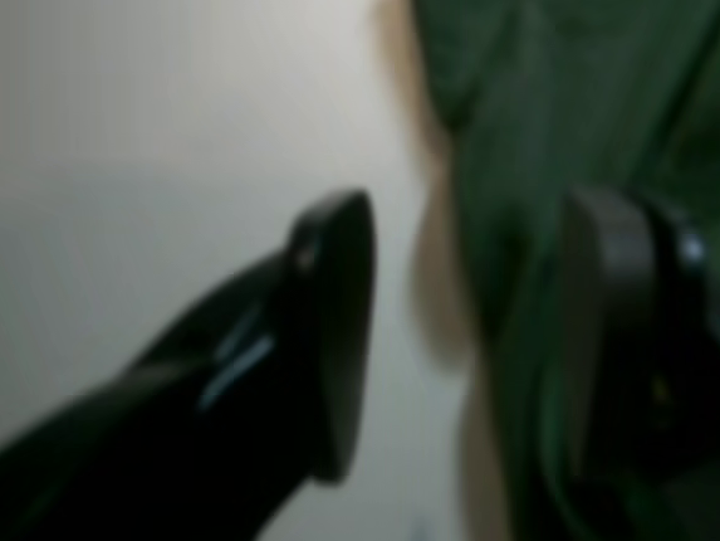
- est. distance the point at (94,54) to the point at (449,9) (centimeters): 10.4
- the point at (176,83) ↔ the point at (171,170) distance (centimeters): 2.7
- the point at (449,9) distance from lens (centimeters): 19.2
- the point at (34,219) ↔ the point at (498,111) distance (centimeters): 12.9
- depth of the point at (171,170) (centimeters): 20.3
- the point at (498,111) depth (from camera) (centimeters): 17.7
